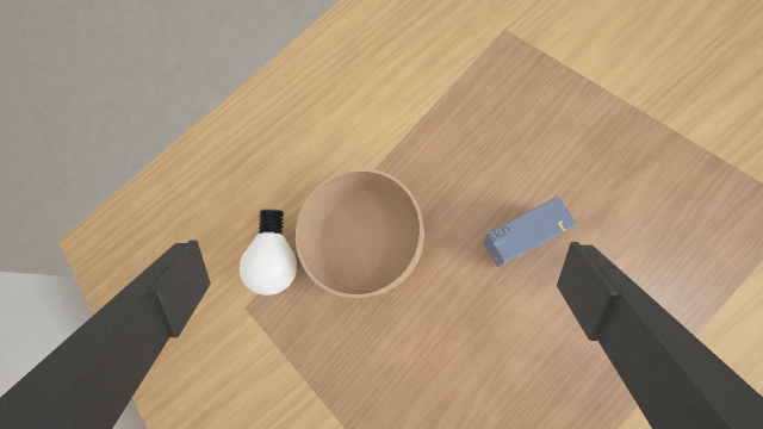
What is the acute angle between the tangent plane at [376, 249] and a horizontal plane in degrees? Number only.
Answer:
0
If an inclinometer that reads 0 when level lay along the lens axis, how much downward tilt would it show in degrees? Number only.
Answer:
72
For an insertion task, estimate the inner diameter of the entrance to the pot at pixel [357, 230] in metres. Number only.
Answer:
0.119
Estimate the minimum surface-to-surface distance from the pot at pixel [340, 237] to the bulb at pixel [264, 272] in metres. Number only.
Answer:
0.015
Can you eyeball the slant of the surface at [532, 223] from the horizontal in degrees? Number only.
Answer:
0
